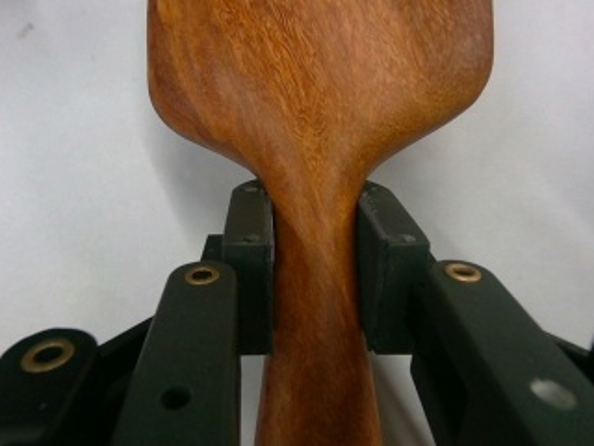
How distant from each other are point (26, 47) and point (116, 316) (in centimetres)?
13.2

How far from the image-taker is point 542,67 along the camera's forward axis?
15.0 centimetres

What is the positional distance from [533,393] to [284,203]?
5.8cm

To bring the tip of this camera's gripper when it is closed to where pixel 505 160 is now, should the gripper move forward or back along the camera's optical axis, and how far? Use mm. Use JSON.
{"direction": "forward", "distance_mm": 21}

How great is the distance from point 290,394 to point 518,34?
0.517 ft

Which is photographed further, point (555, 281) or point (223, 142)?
point (555, 281)

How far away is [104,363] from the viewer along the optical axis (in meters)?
0.06

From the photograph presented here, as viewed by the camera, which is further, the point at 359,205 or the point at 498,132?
the point at 498,132

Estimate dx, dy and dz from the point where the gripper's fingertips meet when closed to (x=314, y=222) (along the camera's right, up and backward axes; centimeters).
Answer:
(0.0, 0.7, 2.4)

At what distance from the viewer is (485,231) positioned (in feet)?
0.40

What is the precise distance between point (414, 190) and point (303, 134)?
0.177 ft

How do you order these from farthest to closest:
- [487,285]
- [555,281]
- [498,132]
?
[498,132] → [555,281] → [487,285]

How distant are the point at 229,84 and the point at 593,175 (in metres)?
0.12

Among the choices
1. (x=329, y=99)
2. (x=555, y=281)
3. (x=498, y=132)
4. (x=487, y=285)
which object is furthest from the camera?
(x=498, y=132)

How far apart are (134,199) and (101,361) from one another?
3.18 inches

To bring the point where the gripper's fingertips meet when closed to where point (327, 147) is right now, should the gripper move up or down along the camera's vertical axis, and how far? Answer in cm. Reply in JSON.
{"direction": "up", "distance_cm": 2.3}

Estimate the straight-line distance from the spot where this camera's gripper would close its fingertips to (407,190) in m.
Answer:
0.04

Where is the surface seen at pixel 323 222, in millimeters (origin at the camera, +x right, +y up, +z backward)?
(6, 0, -89)

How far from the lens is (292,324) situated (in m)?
0.09

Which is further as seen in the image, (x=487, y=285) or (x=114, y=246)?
(x=114, y=246)

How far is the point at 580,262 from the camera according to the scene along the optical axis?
0.12m

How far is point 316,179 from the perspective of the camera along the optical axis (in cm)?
9.0

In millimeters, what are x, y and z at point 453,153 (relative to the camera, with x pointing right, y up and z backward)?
(52, 23, -135)

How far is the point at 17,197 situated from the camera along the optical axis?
134 millimetres

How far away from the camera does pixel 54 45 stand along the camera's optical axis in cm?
16.7

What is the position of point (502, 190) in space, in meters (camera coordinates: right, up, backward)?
(0.064, 0.010, -0.128)

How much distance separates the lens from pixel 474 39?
9.4cm
